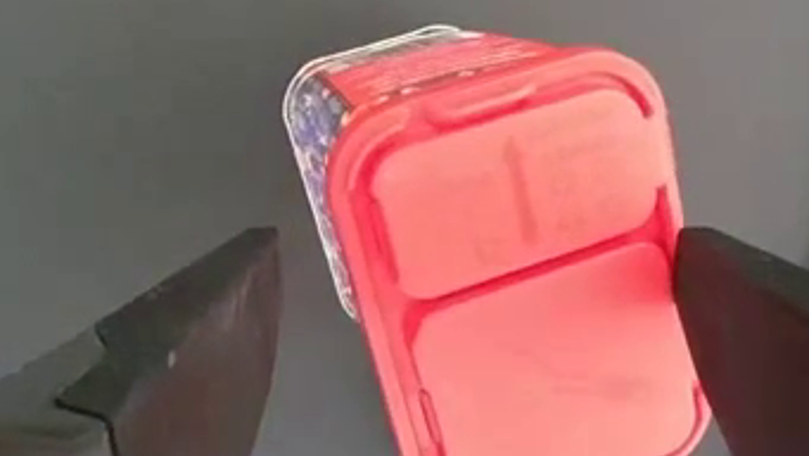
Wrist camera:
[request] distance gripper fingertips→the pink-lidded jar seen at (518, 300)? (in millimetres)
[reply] 9 millimetres
